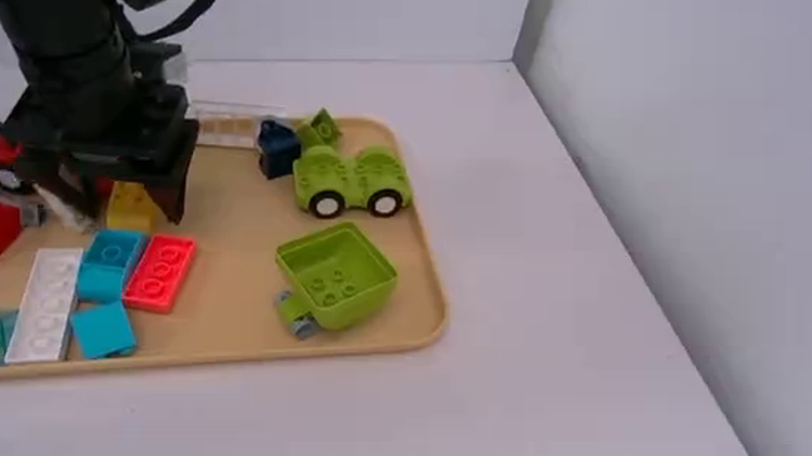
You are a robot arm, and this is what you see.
For the green open-topped block, the width is 3.0 inches.
The true width of the long white brick is 1.4 inches.
Seen from the camera, the green open-topped block lies at a depth of 16.3 inches.
As the crow flies, the green open-topped block at pixel (337, 275) to the long white brick at pixel (45, 305) is 7.8 inches.
